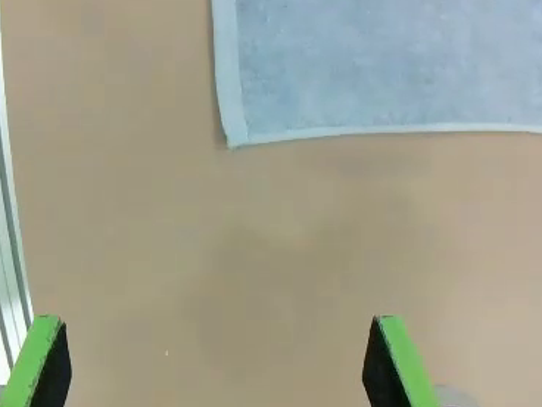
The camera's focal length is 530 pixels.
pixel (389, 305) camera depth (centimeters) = 46.6
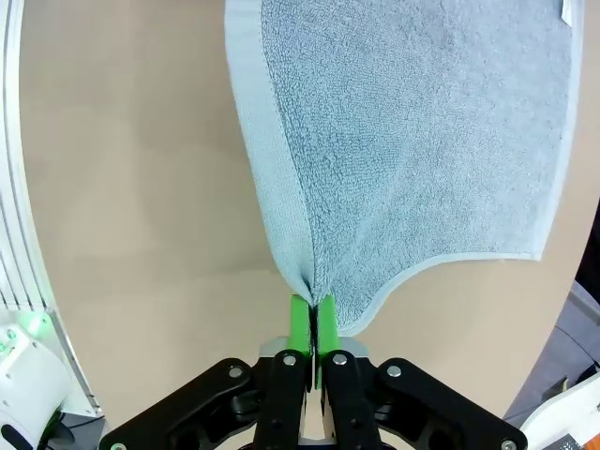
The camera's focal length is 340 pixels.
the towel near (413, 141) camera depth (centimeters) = 22.9
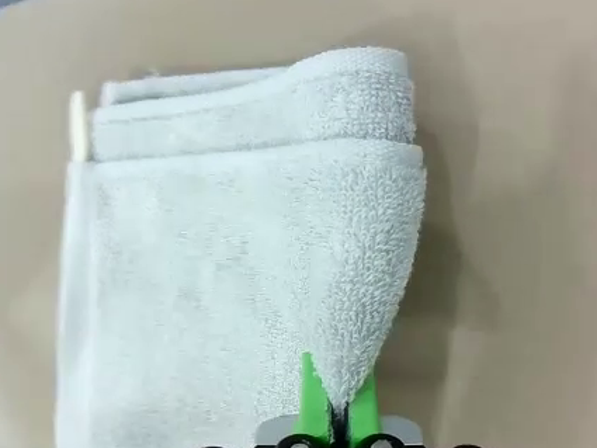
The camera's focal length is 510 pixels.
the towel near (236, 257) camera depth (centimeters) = 16.3
